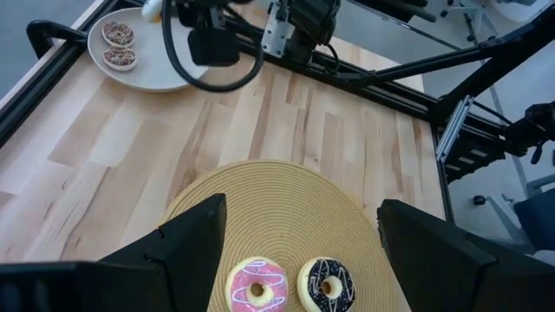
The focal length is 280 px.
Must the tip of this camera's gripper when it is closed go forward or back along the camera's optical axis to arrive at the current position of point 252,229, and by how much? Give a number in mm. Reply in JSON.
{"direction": "forward", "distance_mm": 306}

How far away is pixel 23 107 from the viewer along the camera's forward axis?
1.252ft

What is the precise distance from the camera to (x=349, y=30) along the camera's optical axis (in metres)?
2.276

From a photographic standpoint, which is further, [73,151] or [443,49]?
[443,49]

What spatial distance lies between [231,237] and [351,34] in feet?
7.469

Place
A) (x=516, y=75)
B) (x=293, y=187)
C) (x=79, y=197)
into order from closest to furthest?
(x=79, y=197)
(x=293, y=187)
(x=516, y=75)

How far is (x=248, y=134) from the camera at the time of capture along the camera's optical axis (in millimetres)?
496

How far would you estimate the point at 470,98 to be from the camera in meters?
0.594

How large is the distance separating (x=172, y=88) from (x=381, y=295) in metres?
0.468

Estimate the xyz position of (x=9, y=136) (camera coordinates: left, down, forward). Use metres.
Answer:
(0.361, -0.030, 0.372)

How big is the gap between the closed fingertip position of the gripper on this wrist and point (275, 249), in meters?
0.323

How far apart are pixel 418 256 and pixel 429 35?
3196 millimetres

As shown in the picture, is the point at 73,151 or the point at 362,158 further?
the point at 362,158

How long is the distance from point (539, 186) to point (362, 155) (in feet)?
5.061

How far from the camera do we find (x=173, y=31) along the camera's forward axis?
1.766 ft

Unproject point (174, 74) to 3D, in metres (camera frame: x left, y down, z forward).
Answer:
(0.187, -0.149, 0.497)

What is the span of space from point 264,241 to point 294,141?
0.194 meters

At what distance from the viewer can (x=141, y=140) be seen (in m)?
0.429

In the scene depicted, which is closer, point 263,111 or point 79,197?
point 79,197

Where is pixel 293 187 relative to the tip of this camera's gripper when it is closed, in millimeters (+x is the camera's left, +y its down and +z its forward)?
(-13, 29, 361)

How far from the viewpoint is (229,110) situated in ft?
1.665

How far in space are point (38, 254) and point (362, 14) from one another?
108.43 inches

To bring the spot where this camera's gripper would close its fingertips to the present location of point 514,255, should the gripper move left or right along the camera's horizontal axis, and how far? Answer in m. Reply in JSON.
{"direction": "right", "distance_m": 0.044}

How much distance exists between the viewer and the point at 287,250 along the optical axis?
41.7 centimetres

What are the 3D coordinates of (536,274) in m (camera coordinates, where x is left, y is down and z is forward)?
(-0.046, 0.021, 0.050)

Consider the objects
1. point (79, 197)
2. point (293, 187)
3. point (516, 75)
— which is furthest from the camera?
point (516, 75)

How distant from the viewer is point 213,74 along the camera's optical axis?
21.09 inches
